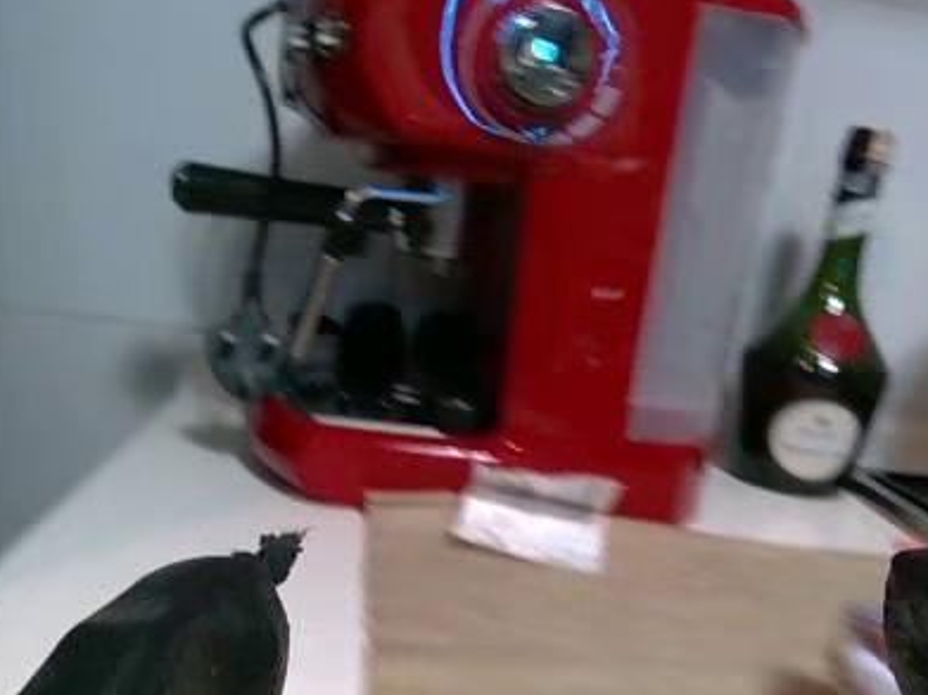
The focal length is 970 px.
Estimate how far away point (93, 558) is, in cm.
39.1
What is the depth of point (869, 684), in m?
0.306
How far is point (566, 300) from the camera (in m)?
0.481
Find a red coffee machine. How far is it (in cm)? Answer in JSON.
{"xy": [561, 112], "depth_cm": 45.0}
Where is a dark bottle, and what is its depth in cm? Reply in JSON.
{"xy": [815, 373], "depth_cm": 62.2}
